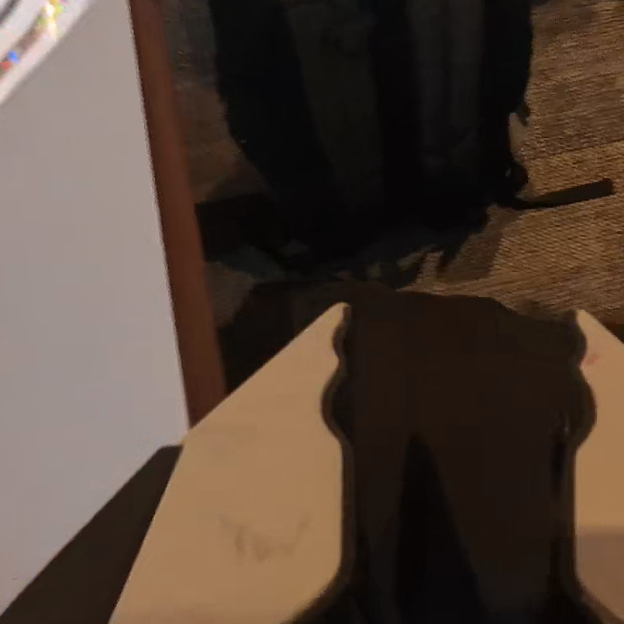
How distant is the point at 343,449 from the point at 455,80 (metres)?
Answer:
distance from the point at 455,80 to the point at 343,449 is roughly 0.546 m
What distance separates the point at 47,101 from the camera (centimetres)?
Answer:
The distance between the lens and the point at 47,101 is 20.2 cm.
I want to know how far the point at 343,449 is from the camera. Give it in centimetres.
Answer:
Relative to the camera, the point at 343,449 sits at a depth of 9.2 cm.
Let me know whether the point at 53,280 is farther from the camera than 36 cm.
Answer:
No
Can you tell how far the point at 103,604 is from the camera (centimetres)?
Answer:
Along the camera's viewing axis, the point at 103,604 is 7.4 cm out.
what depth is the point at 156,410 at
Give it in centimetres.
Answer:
From where the picture was taken, the point at 156,410 is about 16.3 cm away.
